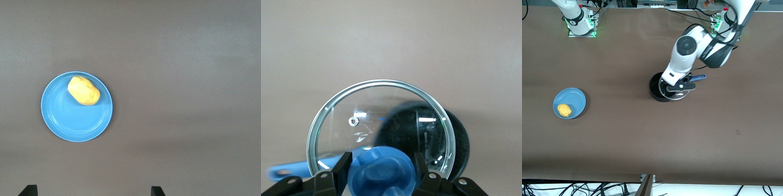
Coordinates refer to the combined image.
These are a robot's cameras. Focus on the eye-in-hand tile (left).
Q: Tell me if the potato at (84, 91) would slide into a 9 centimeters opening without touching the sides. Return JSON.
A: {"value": true}
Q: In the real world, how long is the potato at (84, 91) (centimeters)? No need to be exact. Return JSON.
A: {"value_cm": 9}
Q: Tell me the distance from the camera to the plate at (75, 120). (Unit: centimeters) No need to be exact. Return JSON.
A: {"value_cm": 56}
